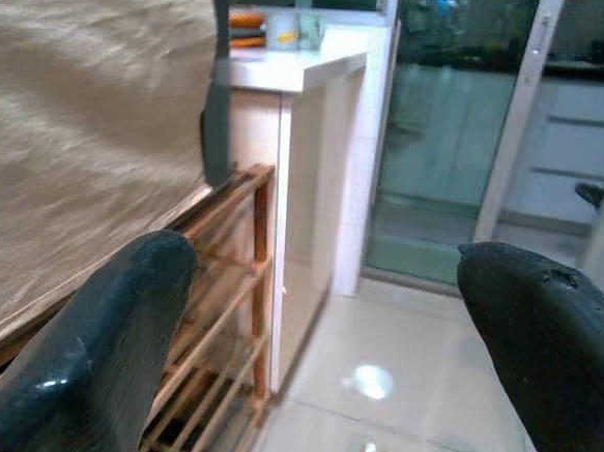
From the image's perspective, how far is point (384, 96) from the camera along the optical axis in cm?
112.4

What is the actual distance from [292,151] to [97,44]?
445 millimetres

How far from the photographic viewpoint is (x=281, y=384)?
3.513ft

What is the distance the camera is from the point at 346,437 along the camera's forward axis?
96.7 centimetres

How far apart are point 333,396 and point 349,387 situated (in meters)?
0.052

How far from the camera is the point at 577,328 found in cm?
6.7

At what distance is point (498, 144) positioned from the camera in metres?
1.207

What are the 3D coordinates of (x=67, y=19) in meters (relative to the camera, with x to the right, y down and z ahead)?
(-0.175, -0.155, 0.304)

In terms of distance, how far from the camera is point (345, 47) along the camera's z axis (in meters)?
1.079

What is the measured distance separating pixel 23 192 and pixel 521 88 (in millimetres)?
1198

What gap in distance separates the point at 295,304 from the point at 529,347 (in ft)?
3.009

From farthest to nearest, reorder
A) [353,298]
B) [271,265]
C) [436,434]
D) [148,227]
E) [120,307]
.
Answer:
1. [353,298]
2. [436,434]
3. [271,265]
4. [148,227]
5. [120,307]

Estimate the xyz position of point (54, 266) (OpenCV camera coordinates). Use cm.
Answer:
(-20.7, 3.4, 34.7)

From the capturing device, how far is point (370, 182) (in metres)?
1.208

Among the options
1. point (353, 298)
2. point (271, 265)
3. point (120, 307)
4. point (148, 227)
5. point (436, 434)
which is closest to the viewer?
point (120, 307)

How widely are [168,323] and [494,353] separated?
0.228 feet

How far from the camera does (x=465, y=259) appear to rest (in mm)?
99

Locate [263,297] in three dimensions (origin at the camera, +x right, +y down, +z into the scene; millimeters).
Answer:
(-78, 144, 855)

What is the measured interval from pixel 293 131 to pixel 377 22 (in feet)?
1.715

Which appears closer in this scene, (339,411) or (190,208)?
(190,208)

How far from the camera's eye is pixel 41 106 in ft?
0.993

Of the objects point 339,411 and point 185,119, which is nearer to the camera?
point 185,119

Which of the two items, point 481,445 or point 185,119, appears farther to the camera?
point 481,445
